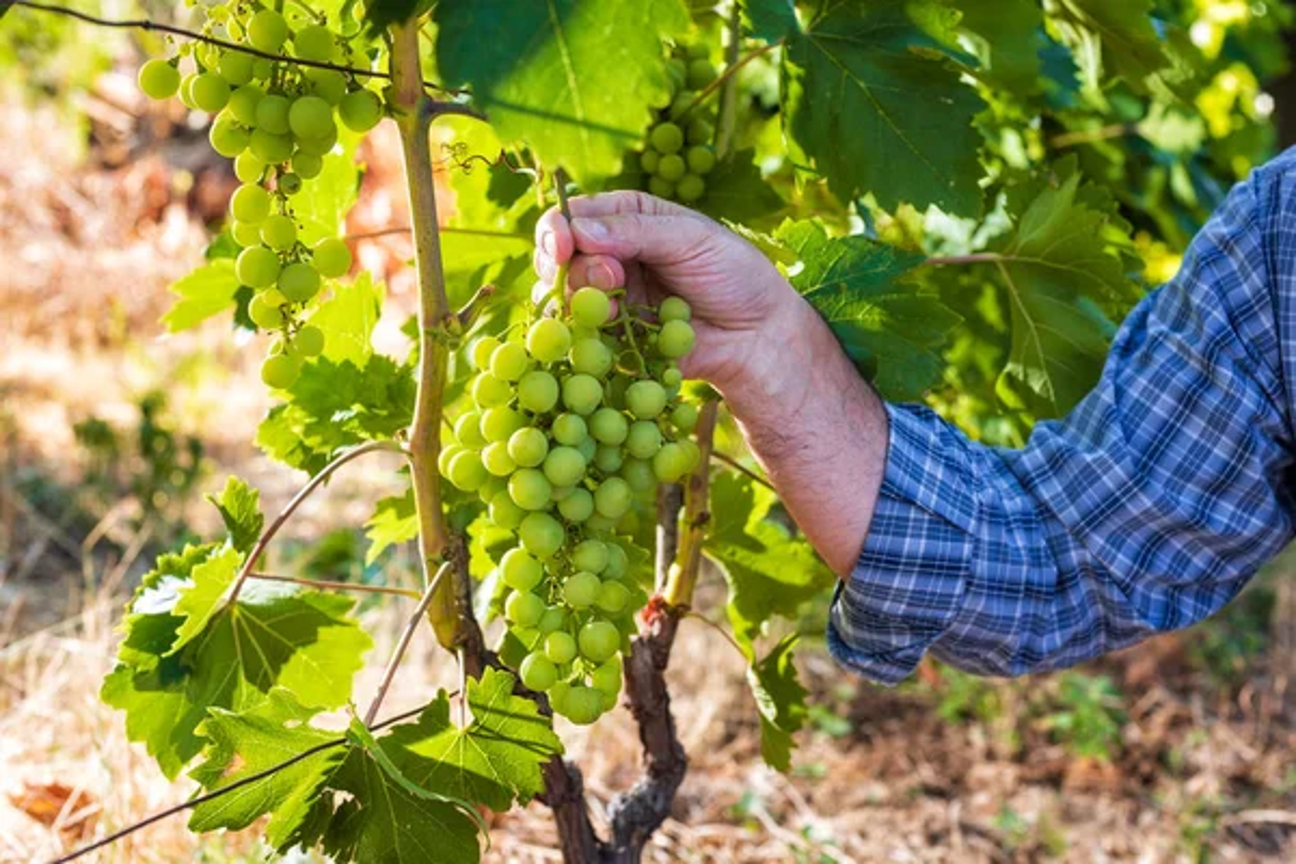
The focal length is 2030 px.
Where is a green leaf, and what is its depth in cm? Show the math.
Pixel: (873, 307)
Edges: (800, 223), (936, 379)
Apparent span = √((936 − 800)² + (379 − 223)²) = 207 px
Real span ≈ 9.8 cm
Distance = focal length × real span ÷ apparent span = 2030 × 9.8 ÷ 207 = 96.1 cm
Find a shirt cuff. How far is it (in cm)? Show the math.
Pixel: (908, 551)
Edges: (875, 679), (942, 420)
Apparent span = √((942 − 875)² + (679 − 420)²) = 268 px
Real span ≈ 13.4 cm
Distance = focal length × real span ÷ apparent span = 2030 × 13.4 ÷ 268 = 101.5 cm
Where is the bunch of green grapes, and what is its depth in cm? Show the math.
Pixel: (575, 478)
Edges: (558, 711), (588, 288)
Apparent span = √((588 − 558)² + (711 − 288)²) = 424 px
Real span ≈ 17.2 cm
Distance = focal length × real span ÷ apparent span = 2030 × 17.2 ÷ 424 = 82.3 cm
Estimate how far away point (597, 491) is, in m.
0.82
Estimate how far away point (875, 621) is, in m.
1.03
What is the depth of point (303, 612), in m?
0.97
